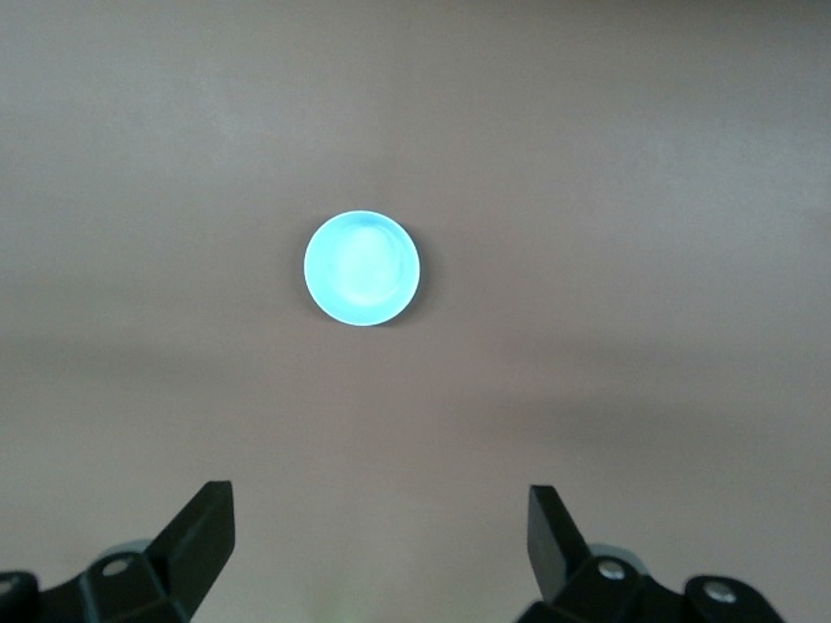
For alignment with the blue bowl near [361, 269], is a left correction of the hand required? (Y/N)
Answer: Y
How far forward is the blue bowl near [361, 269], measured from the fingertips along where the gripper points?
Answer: 0.404 m
